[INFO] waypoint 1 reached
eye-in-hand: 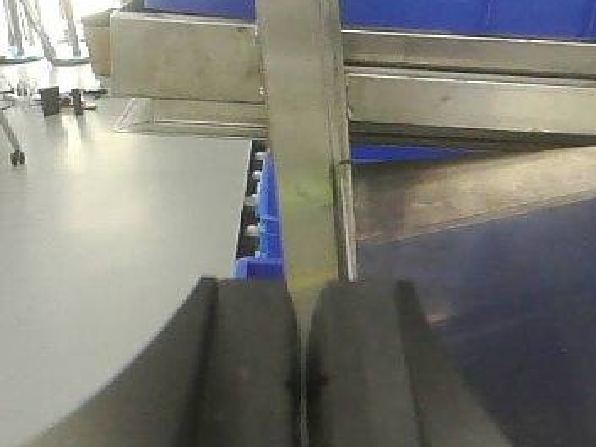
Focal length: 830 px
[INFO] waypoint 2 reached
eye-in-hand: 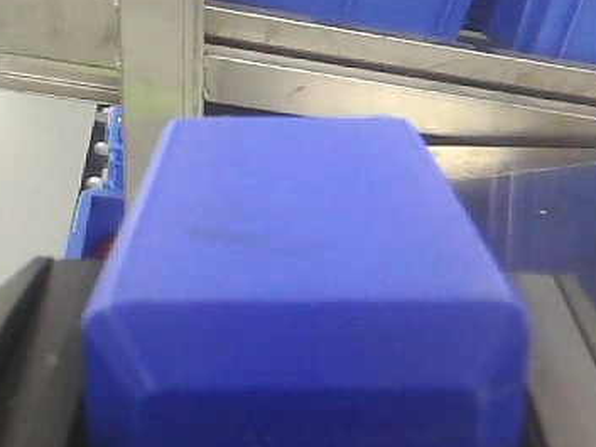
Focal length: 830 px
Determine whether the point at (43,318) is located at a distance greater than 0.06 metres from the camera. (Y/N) Y
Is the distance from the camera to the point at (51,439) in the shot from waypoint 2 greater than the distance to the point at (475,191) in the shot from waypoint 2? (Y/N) N
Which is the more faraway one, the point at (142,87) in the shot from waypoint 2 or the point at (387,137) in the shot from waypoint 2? the point at (142,87) in the shot from waypoint 2
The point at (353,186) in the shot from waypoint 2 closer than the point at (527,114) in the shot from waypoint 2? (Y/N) Y
